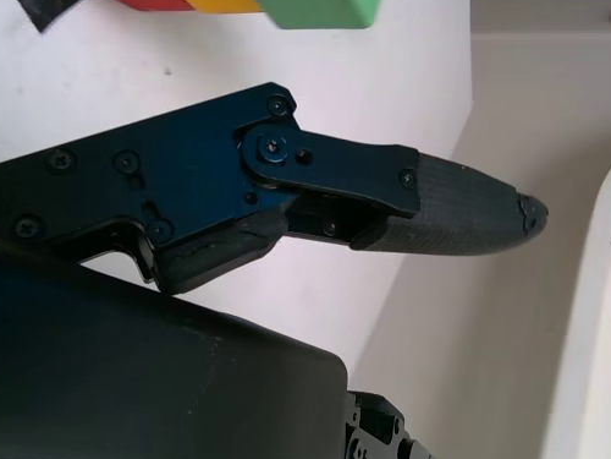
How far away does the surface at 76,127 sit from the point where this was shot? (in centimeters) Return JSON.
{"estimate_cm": 24.6}
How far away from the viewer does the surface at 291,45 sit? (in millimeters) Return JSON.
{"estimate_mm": 397}
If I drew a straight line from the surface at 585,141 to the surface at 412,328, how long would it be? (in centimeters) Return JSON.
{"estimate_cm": 55.0}
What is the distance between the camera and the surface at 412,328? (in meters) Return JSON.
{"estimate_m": 0.846}
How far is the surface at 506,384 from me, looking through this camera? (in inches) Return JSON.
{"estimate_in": 29.9}
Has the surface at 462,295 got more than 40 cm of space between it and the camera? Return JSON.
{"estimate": true}
